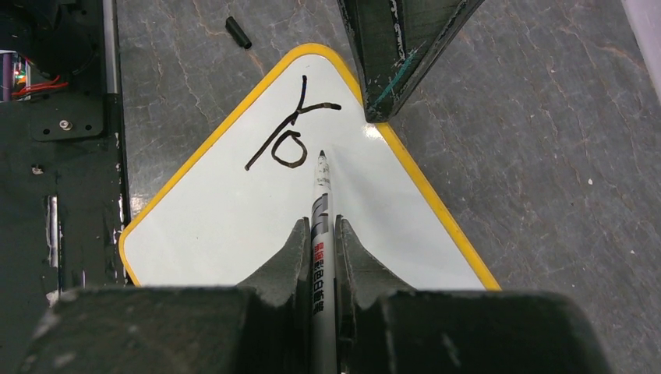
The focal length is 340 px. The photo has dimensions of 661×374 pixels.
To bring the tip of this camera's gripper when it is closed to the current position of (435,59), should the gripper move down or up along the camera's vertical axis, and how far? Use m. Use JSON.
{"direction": "up", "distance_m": 0.081}

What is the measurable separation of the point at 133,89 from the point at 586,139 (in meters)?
0.569

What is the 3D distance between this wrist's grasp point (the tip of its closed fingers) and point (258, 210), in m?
0.095

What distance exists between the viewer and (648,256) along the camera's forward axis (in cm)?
41.8

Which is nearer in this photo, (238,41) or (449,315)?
(449,315)

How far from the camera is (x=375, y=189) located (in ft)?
0.633

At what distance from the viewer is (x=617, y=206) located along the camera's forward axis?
0.427m

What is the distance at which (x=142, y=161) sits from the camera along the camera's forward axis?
1.196 feet

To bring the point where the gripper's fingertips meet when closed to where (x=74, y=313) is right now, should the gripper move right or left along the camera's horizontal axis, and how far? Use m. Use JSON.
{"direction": "left", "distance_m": 0.024}

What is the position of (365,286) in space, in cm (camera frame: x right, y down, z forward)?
(0.8, 2.2, 7.7)

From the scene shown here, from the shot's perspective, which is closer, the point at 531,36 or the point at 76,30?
the point at 76,30

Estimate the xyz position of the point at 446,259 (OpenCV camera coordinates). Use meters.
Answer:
(0.063, 0.038, 0.182)

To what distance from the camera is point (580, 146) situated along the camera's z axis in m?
0.439

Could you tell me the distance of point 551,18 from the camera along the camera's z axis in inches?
18.80

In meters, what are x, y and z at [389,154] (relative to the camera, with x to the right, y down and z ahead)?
(0.033, -0.019, 0.187)

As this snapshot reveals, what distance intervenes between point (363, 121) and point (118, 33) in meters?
0.364

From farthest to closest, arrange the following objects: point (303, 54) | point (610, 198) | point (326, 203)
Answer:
point (610, 198)
point (303, 54)
point (326, 203)

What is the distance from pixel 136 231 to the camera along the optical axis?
29.7cm

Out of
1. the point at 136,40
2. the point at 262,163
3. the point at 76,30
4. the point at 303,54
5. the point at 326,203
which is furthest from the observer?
the point at 136,40

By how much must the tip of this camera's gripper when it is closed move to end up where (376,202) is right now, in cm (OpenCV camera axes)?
(2.9, -0.8, 4.4)

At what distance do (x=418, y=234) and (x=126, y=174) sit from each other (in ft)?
1.069

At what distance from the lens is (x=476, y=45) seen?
450mm

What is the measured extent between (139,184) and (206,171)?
159mm

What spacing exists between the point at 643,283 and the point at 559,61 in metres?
0.305

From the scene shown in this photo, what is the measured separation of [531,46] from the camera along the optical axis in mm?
463

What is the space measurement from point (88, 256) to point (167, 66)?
224mm

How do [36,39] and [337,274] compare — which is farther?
[36,39]
